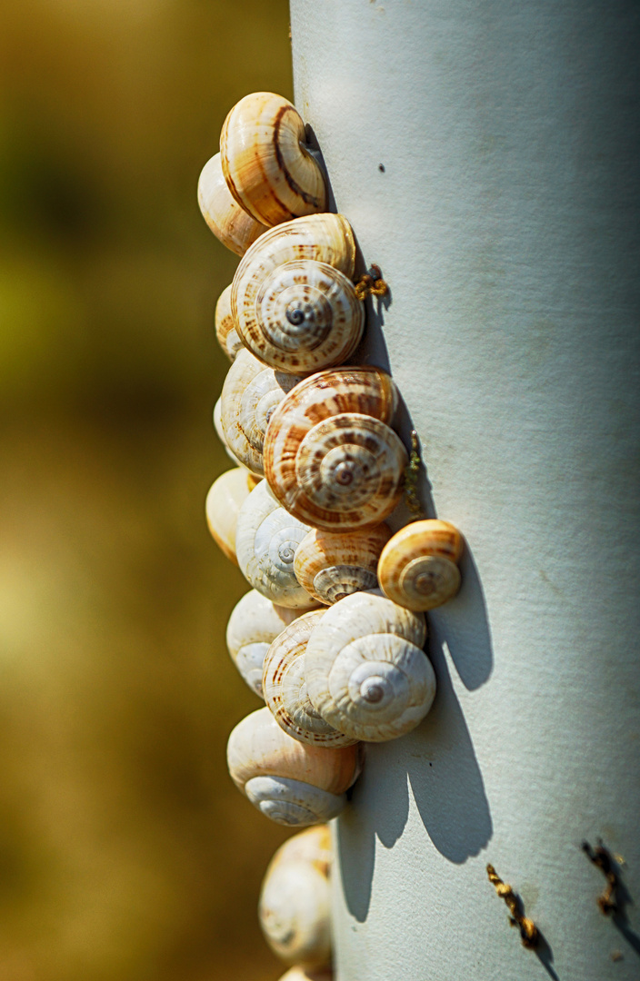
Query: The yellowish shell at pixel 335,450 width? Use meters.
Result: 0.016 m
